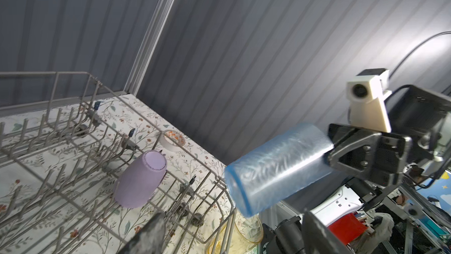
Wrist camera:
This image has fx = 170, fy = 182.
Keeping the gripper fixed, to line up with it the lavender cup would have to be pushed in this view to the right.
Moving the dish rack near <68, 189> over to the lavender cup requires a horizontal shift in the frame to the right.
